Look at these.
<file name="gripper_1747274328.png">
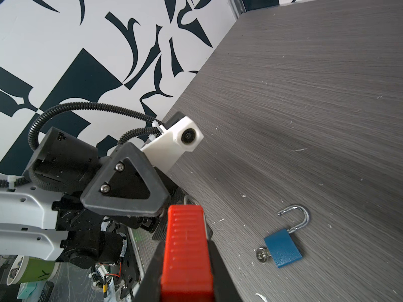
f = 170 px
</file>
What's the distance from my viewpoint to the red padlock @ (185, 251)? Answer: around 7.3cm
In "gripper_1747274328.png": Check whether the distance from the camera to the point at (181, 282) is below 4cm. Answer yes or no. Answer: no
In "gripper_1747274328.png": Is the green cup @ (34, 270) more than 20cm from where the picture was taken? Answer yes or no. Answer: yes
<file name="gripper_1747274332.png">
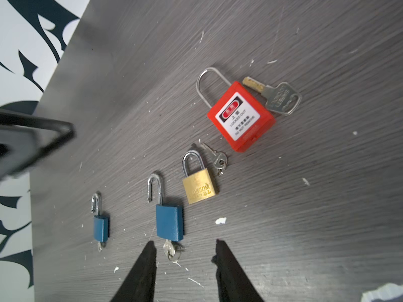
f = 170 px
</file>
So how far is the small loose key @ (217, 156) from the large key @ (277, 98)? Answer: around 7.3cm
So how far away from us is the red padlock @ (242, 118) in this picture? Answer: around 14.6cm
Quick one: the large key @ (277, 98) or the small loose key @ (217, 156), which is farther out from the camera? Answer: the small loose key
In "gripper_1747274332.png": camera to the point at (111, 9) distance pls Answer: around 31.5cm
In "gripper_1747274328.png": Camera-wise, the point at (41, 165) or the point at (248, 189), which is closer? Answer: the point at (41, 165)
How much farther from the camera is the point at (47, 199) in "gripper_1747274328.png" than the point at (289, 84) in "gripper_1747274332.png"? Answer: 4.9cm
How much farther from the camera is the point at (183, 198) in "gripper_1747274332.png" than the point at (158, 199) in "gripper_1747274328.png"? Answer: 7.2cm
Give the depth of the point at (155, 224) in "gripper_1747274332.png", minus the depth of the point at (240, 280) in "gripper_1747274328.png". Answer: -3.9cm
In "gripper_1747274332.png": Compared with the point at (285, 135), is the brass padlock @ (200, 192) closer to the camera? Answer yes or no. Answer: no
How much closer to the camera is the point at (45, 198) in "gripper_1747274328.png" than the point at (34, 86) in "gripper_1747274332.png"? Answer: 35.3cm
